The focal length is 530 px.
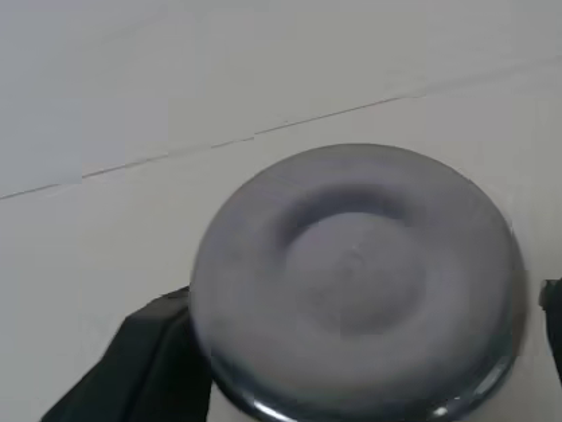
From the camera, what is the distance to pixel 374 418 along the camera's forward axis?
2.44 inches

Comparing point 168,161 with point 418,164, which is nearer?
point 418,164

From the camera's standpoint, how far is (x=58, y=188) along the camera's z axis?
167 millimetres

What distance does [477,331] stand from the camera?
0.216 ft

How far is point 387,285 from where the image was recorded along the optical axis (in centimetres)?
7.0

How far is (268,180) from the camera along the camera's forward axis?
0.09 meters

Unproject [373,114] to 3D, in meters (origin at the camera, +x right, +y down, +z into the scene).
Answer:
(0.030, -0.031, 0.171)

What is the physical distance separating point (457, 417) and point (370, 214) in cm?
3.0

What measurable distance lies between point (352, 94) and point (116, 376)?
0.440 ft

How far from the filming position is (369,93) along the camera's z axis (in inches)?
6.97

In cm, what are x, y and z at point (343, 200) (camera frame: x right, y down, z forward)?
(0.9, -0.1, 7.9)

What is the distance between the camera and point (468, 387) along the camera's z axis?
0.06 metres

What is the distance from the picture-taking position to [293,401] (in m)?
0.07

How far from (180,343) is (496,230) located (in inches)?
1.88

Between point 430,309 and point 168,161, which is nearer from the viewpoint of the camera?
point 430,309

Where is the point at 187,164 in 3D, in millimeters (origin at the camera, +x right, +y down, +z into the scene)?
(-28, -14, 166)

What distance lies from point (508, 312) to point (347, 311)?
0.02m

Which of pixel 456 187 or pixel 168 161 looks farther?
pixel 168 161

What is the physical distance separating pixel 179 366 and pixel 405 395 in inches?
1.21

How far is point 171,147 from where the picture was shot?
0.17m
